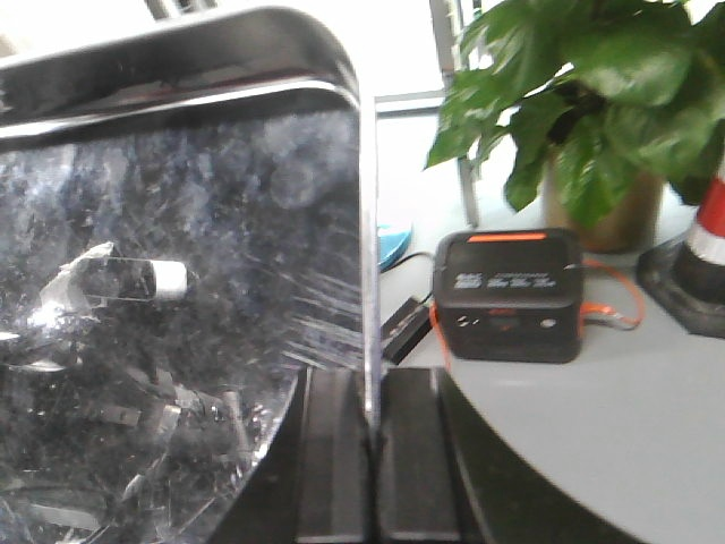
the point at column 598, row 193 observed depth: 1.093 meters
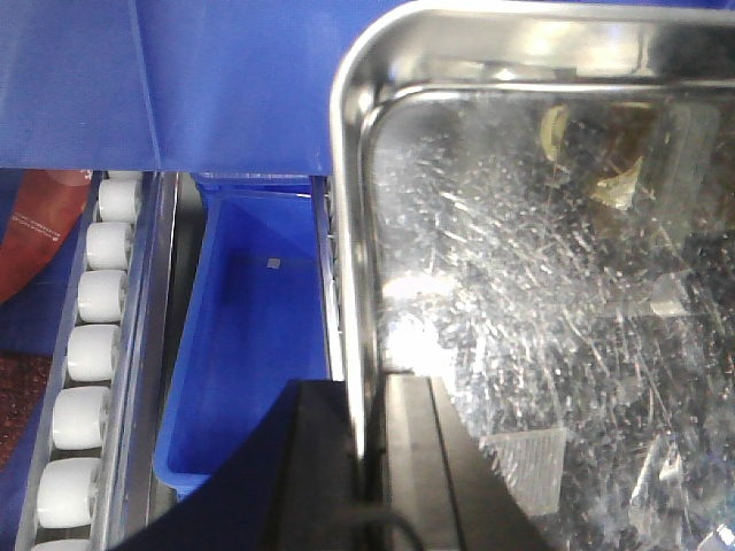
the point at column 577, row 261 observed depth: 0.178 meters
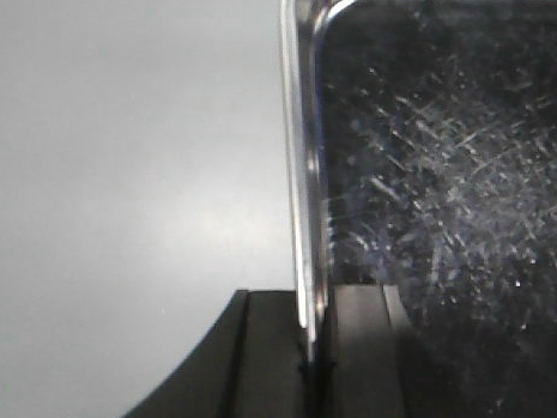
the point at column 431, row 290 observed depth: 0.190 meters
